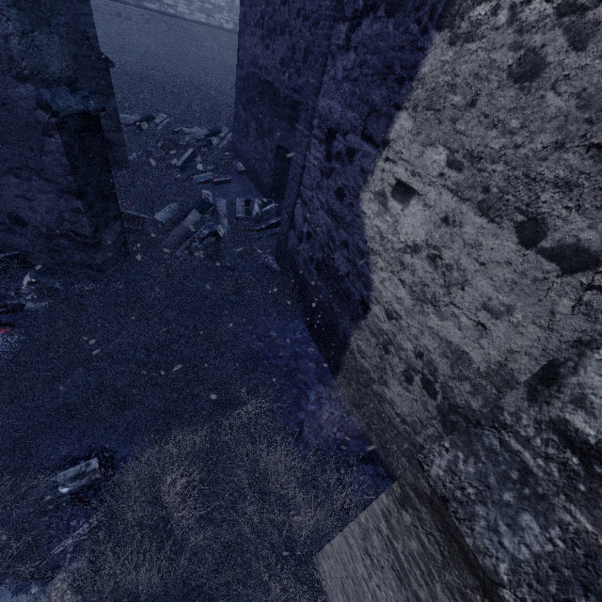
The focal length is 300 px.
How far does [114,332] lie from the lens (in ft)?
11.0

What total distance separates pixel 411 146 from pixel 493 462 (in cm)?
230

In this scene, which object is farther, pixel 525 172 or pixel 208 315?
pixel 208 315

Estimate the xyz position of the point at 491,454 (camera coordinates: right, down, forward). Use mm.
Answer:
(550, 444, 869)

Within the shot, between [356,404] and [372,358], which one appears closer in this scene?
[372,358]

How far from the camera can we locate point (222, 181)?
7.79 m

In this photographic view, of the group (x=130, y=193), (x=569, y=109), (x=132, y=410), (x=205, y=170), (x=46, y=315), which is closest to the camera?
(x=569, y=109)

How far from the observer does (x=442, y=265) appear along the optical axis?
224cm

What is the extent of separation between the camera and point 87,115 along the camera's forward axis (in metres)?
3.04

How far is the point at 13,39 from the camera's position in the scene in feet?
8.04

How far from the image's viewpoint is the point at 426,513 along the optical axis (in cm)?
104

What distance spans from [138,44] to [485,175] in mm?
28166

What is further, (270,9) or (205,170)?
(205,170)

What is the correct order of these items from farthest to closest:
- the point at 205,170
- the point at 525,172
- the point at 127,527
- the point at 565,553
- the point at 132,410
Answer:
1. the point at 205,170
2. the point at 132,410
3. the point at 127,527
4. the point at 525,172
5. the point at 565,553

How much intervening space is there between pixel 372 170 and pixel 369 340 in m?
1.67

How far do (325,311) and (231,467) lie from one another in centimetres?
207

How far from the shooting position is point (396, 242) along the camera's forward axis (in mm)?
2643

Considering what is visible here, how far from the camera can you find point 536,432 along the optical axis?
0.79m

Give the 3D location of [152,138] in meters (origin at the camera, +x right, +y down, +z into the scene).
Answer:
(-4.25, -4.66, 8.64)

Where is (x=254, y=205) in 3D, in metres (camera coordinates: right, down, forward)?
(-1.00, -2.04, 6.45)

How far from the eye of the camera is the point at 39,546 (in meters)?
2.05

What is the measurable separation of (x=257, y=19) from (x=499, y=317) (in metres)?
8.12

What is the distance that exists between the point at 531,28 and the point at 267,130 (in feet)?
20.2
